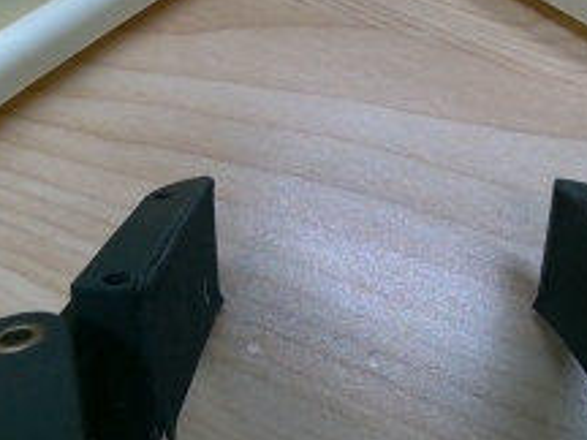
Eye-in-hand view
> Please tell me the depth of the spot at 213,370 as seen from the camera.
10.4cm, roughly.
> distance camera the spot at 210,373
10.3cm, roughly.
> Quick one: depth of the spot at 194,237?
I'd estimate 8.3cm.
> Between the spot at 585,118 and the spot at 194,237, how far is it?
Somewhere around 9.0cm.
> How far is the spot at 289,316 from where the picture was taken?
I'd estimate 10.7cm.
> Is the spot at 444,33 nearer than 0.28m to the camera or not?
yes
